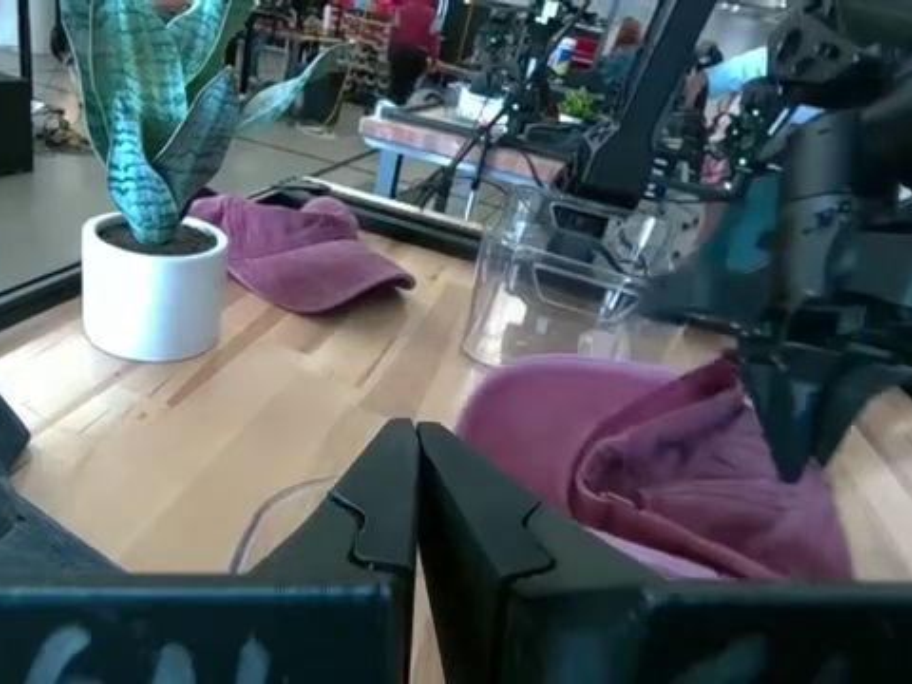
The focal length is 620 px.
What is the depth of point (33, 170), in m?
3.621
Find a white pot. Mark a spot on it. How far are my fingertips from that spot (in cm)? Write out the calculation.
Where the fingertips would meet: pixel (427, 456), depth ~ 11.0 cm
White pot: pixel (151, 295), depth ~ 39.6 cm
Forward = object depth - fingertip depth = 39.6 - 11.0 = 28.6 cm
Right of the fingertips ~ -15.1 cm
Down from the fingertips ~ -5.3 cm
Distance = sqrt(forward**2 + right**2 + down**2) = sqrt(28.6**2 + (-15.1)**2 + (-5.3)**2) = 32.8 cm
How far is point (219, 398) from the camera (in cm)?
40.0
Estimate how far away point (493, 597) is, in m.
0.064
